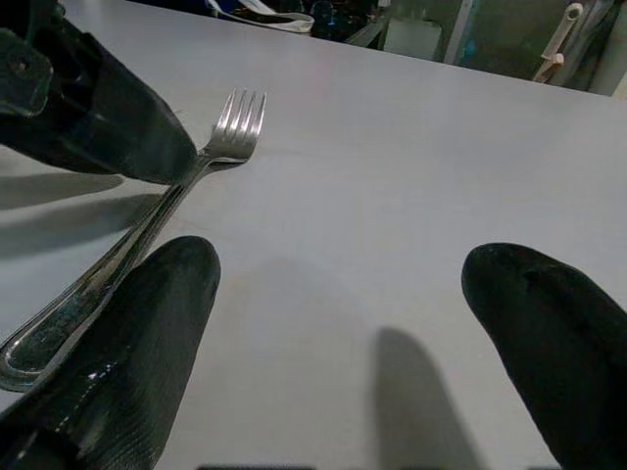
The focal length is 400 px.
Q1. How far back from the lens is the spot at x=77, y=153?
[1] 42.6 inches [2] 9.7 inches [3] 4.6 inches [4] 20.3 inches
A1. 3

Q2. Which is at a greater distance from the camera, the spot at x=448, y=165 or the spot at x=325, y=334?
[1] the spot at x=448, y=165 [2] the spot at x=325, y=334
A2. 1

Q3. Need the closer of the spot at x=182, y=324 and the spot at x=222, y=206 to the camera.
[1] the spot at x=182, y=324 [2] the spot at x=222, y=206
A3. 1

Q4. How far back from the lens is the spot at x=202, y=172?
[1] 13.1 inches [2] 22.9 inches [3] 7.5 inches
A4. 3

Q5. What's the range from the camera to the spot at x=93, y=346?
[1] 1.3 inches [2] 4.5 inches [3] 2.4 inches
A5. 3

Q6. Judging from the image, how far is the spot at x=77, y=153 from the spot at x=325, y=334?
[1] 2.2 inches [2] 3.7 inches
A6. 2

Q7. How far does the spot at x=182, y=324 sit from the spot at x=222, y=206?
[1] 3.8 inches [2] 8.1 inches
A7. 1

